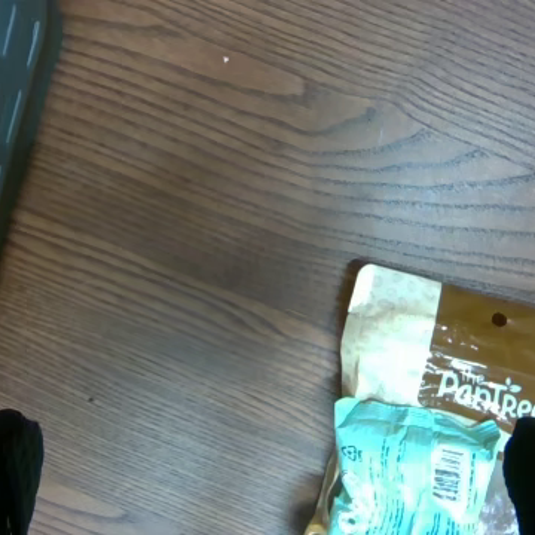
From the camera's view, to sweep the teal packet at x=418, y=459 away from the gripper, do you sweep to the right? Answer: yes
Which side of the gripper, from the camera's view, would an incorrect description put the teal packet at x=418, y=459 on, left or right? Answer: left
